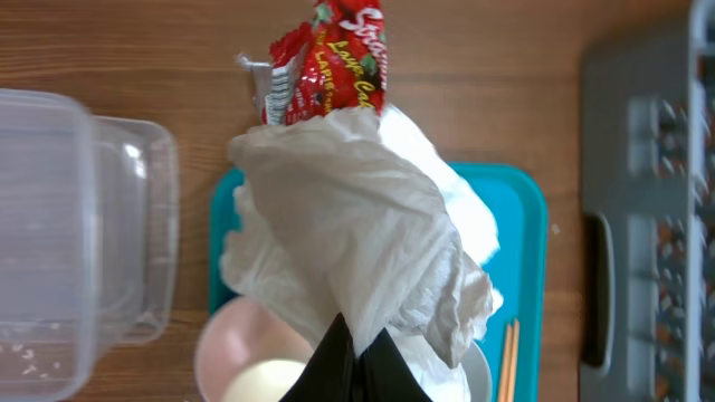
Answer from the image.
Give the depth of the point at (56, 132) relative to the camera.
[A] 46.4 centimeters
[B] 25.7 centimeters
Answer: B
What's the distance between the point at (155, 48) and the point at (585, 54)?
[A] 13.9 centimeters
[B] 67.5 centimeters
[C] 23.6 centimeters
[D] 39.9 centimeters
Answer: D
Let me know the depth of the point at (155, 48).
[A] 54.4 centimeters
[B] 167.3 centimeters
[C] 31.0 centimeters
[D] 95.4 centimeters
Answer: C
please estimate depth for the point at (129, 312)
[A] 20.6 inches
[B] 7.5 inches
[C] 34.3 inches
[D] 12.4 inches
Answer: D
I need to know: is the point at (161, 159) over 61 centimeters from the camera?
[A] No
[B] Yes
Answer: A
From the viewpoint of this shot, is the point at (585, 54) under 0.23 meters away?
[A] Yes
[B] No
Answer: B
